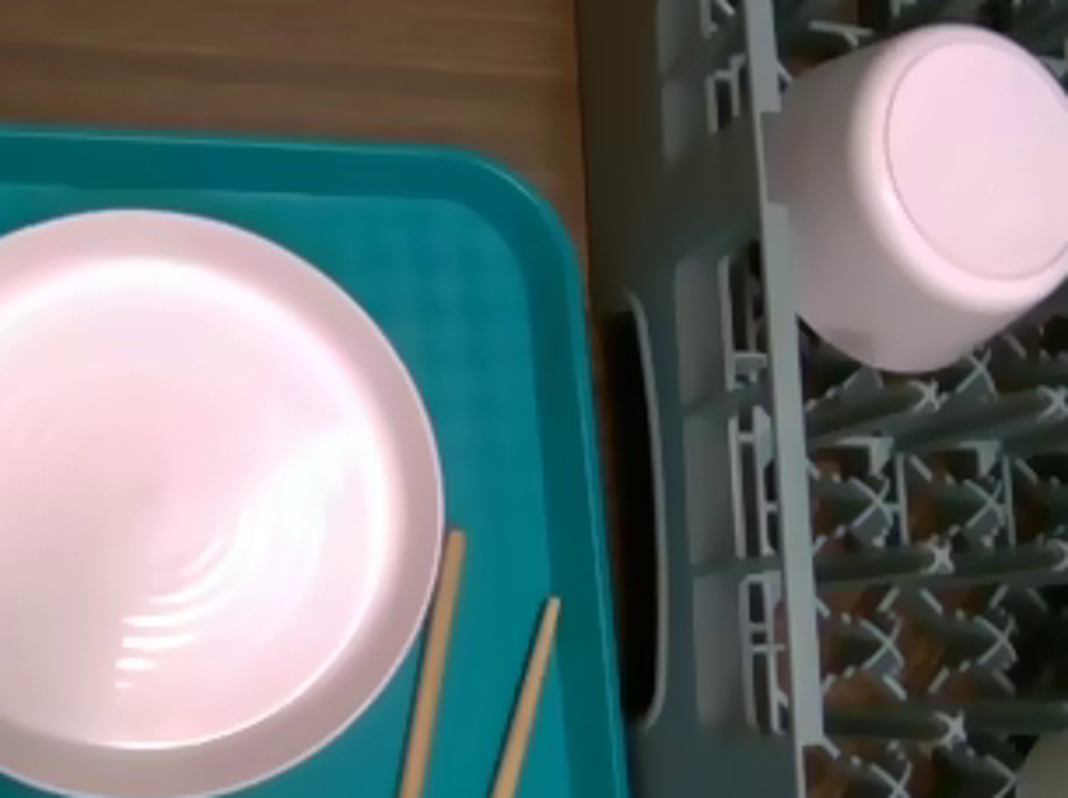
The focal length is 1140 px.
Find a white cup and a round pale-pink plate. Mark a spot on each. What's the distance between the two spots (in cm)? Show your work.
White cup: at (926, 134), depth ≈ 36.2 cm
Round pale-pink plate: at (138, 512), depth ≈ 36.9 cm
Gap in the image plane ≈ 28.1 cm
Depth gap = 36.9 - 36.2 = 0.7 cm
Straight-line distance = sqrt(gap in the image plane^2 + depth gap^2) = sqrt(28.1^2 + 0.7^2) = 28.1 cm
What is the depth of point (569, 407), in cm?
40.9
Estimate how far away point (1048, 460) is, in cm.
46.8
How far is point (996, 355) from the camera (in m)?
0.467
